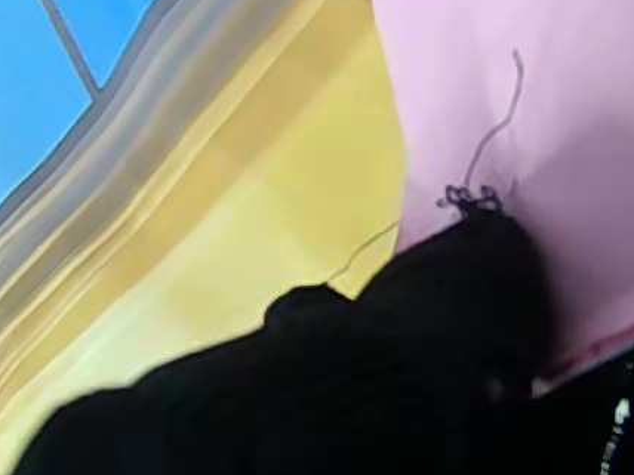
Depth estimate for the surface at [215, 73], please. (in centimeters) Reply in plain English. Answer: Seen from the camera, the surface at [215, 73] lies at a depth of 61.9 cm.
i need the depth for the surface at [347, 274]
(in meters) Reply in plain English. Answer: The range from the camera to the surface at [347, 274] is 0.513 m.
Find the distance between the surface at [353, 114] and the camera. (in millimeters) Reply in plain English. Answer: The surface at [353, 114] appears at a camera distance of 534 mm.
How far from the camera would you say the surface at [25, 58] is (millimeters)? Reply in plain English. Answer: From the lens, the surface at [25, 58] is about 762 mm away.
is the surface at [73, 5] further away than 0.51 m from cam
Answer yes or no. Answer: yes
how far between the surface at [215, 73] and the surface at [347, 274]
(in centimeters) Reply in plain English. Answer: The distance separating the surface at [215, 73] and the surface at [347, 274] is roughly 20.1 cm.
